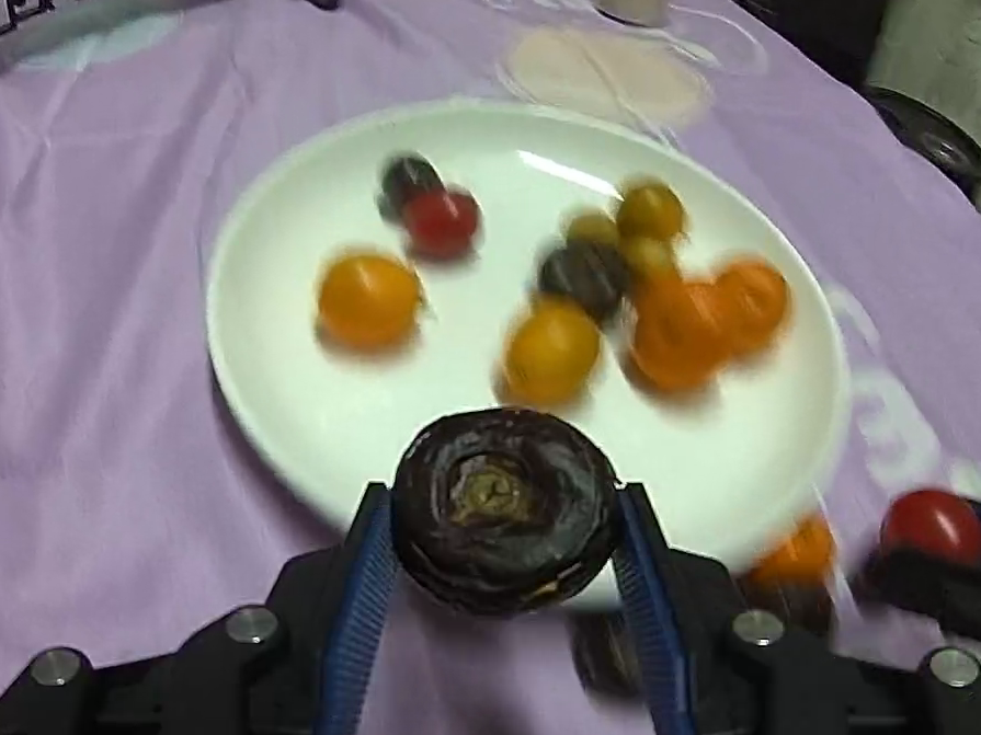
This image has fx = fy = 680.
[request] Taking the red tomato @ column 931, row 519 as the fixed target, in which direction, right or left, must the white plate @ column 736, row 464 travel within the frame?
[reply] right
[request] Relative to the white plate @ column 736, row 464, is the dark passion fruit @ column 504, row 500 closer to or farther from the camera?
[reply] closer
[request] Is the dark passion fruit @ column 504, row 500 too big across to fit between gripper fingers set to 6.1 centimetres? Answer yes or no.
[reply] No.
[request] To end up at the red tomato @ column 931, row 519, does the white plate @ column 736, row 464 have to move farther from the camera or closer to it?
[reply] closer
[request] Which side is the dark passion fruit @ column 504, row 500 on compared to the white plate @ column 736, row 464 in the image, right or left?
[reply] left
